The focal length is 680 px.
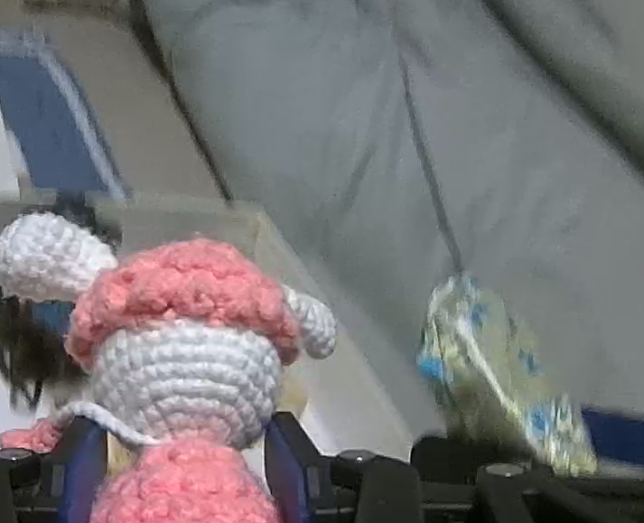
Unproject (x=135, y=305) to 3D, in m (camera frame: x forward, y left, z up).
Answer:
(0.141, 0.040, -0.010)

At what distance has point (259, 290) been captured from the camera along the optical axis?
152mm

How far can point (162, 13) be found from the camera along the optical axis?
1.990 feet

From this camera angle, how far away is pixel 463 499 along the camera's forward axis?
0.103 m

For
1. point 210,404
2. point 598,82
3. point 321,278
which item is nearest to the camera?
point 210,404

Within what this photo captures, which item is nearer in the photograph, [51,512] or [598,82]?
[51,512]

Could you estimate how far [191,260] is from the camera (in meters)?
0.149

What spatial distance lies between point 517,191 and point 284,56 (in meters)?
0.229

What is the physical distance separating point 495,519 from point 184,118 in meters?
0.567

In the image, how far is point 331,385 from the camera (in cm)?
39.7

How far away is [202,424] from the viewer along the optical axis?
0.134m

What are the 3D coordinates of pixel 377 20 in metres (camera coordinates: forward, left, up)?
(0.628, -0.060, 0.232)

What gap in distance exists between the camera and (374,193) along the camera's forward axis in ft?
1.574

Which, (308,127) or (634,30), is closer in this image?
(308,127)

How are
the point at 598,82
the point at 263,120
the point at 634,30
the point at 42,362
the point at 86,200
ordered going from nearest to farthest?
1. the point at 42,362
2. the point at 86,200
3. the point at 263,120
4. the point at 598,82
5. the point at 634,30

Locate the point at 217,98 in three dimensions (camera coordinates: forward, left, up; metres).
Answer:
(0.555, 0.086, 0.139)

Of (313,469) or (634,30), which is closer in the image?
(313,469)

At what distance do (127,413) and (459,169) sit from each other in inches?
15.35

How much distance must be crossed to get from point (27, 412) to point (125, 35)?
50.9cm

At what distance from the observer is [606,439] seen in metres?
0.233

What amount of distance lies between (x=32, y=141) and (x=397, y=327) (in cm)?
28.4

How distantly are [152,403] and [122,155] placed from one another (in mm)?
418

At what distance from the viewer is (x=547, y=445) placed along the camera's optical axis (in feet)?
0.555
